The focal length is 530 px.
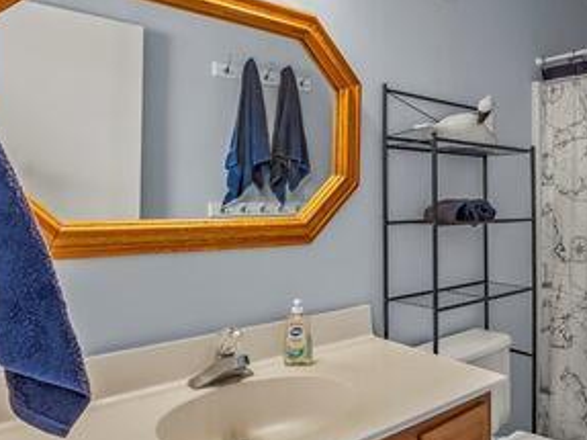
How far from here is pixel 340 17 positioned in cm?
168

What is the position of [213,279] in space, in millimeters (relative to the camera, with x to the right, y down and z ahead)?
(-194, 158, 1470)

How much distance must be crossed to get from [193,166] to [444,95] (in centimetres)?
102

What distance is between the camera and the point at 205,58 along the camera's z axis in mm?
1465

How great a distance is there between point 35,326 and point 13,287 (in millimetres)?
61

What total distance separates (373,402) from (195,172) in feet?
2.39

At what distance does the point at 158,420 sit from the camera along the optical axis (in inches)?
46.9

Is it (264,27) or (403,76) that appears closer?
(264,27)

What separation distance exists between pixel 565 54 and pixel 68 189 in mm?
2116

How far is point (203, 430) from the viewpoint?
1.29 meters

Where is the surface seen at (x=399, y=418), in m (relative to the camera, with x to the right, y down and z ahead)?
(0.23, 0.42, 1.09)

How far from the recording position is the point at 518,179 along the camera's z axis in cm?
224

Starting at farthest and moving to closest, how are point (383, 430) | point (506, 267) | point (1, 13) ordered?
point (506, 267) → point (1, 13) → point (383, 430)

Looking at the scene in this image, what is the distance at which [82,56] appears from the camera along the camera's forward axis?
1.33 meters

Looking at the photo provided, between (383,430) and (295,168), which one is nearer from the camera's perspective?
(383,430)

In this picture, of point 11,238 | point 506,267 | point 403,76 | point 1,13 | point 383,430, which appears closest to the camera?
point 11,238

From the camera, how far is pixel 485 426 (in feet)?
4.21

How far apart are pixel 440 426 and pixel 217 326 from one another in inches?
25.0

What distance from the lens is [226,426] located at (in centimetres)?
134

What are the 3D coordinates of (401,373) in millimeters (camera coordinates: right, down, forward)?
(292, 405, 1358)

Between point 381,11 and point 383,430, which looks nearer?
point 383,430

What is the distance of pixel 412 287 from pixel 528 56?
1235mm

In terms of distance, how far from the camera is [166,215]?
1.40 m
